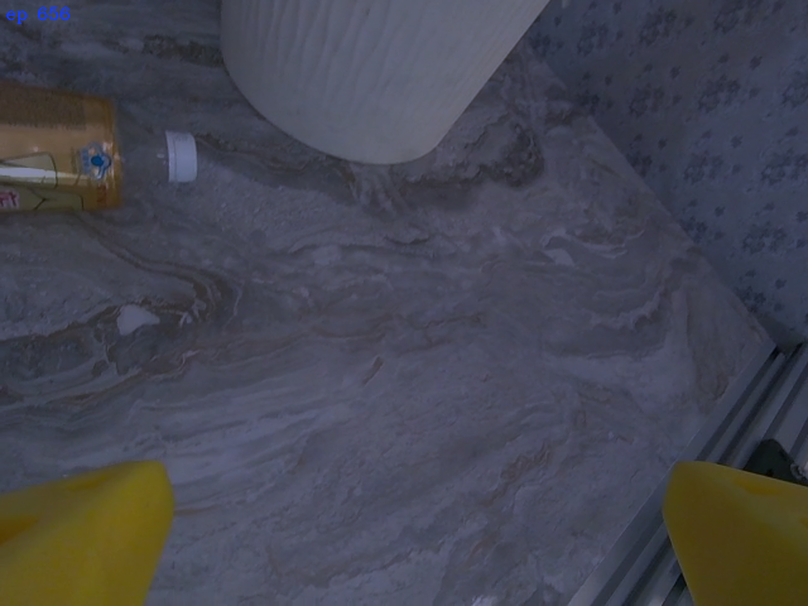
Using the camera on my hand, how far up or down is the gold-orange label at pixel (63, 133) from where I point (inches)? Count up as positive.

1.7

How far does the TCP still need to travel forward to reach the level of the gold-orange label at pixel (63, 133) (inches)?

7.7

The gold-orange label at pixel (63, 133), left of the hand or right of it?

left

